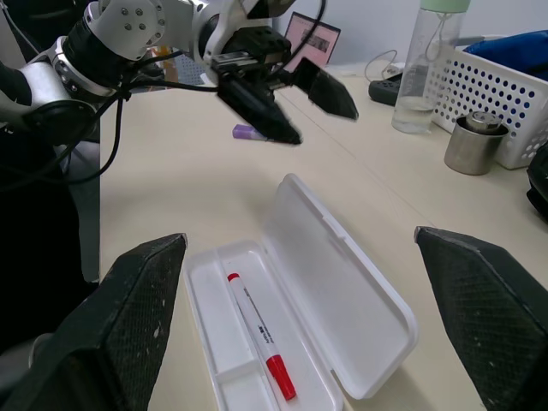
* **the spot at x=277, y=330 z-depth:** 30.3 centimeters
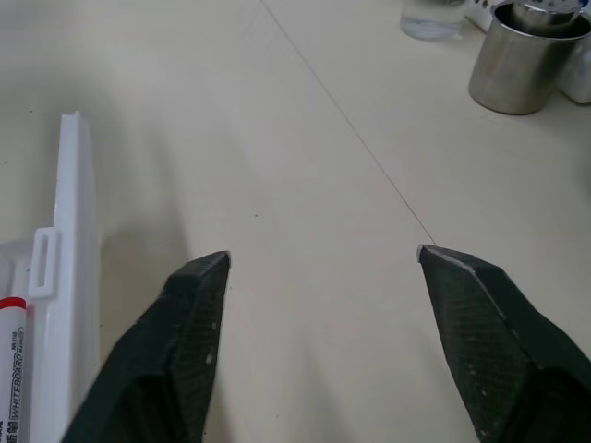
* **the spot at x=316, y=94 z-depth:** 35.8 centimeters
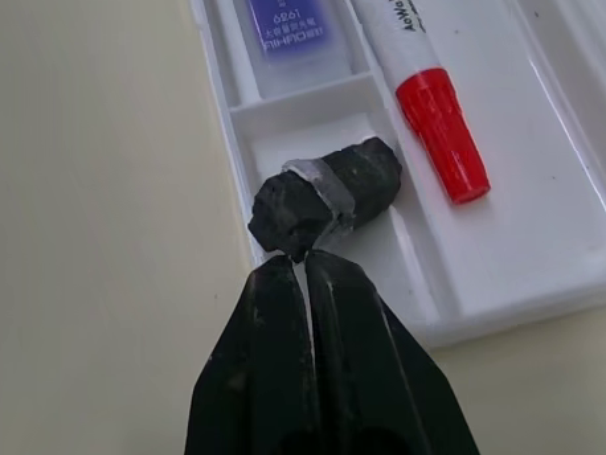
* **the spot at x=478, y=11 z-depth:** 15.5 centimeters
